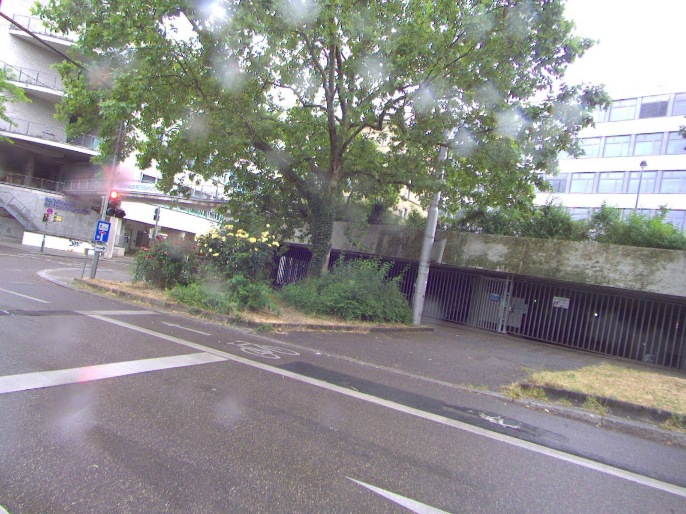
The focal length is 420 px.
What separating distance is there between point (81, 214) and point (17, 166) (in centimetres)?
2473

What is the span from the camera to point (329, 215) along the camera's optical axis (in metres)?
16.2

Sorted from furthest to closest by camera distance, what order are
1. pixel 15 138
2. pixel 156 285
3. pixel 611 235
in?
1. pixel 15 138
2. pixel 611 235
3. pixel 156 285

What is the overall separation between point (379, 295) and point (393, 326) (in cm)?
106

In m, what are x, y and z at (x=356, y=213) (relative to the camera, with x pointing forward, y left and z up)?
(21.07, -0.62, 2.05)

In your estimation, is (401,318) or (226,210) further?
(226,210)

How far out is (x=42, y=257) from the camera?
2592 cm

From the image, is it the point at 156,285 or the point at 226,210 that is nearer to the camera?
the point at 156,285

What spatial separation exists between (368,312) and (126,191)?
25388 mm

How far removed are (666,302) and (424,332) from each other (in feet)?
37.0

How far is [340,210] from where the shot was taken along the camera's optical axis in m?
20.1

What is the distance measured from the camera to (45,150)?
37809 mm

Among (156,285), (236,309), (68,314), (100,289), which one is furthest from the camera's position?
(156,285)

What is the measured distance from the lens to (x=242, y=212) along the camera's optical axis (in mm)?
19931

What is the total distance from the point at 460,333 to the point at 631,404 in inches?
393

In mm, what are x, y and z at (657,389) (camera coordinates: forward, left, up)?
(7954, -5672, -2323)

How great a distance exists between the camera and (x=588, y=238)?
57.3ft

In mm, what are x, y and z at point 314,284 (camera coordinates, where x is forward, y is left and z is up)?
(14485, 975, -908)

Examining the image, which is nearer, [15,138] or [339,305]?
[339,305]

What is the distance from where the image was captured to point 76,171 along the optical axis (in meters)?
42.1

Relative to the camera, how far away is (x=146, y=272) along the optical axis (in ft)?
42.3

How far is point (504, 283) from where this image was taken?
63.0 feet

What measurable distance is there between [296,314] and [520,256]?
10478 mm
